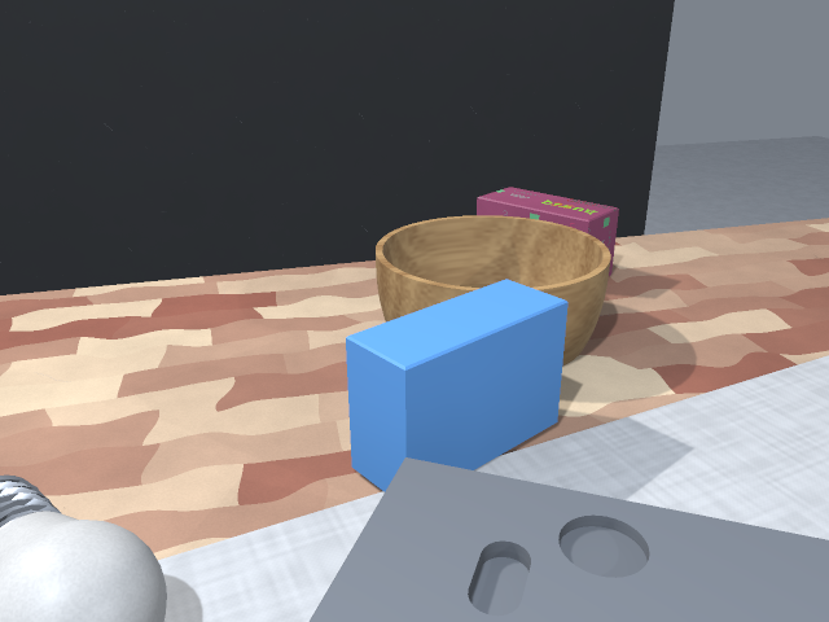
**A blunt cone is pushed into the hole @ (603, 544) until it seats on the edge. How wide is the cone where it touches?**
About 2.2 centimetres

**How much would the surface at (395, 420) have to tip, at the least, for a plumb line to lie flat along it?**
About 0°

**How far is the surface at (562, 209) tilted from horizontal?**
About 2°

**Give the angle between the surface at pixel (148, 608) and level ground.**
About 77°

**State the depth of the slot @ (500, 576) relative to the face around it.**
About 0.5 centimetres

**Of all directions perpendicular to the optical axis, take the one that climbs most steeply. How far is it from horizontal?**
About 66°

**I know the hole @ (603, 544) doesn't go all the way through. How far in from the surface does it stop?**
About 0.4 centimetres

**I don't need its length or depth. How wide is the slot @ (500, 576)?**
About 1.2 centimetres

